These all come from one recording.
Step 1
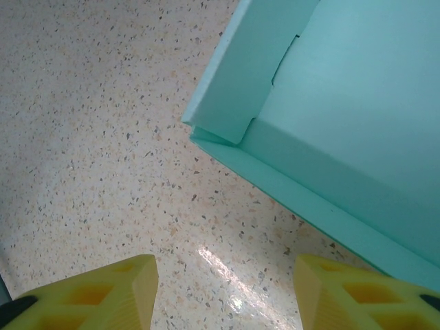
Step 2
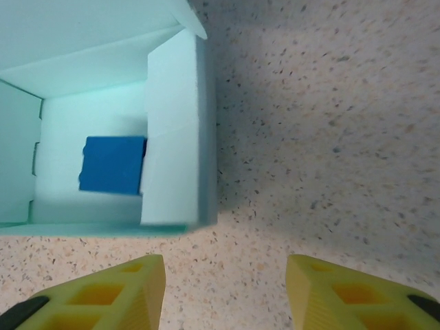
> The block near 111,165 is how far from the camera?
145 millimeters
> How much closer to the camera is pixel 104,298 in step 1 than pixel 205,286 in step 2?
101 millimeters
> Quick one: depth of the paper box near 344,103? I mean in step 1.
118 millimeters
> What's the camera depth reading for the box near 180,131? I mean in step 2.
130 millimeters
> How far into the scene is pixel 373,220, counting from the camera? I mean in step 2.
154 millimeters
